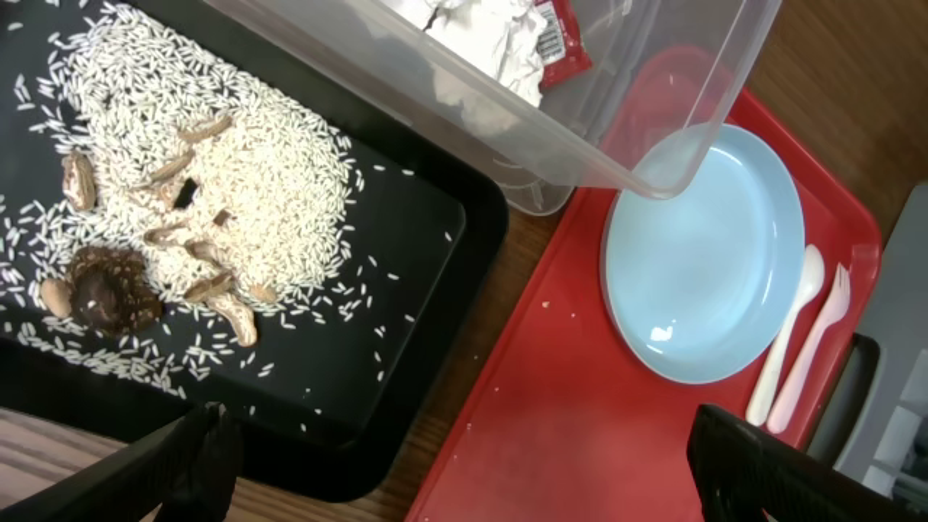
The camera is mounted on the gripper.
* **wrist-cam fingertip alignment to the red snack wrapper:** Right by 6.2 cm and up by 5.8 cm
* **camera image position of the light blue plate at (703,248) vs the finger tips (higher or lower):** Higher
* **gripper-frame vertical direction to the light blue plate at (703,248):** Down
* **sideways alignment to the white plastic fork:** Right by 32.1 cm
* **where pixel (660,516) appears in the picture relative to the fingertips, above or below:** Below
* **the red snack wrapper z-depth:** 28.7 cm
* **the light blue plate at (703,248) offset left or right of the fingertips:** Right by 17.9 cm
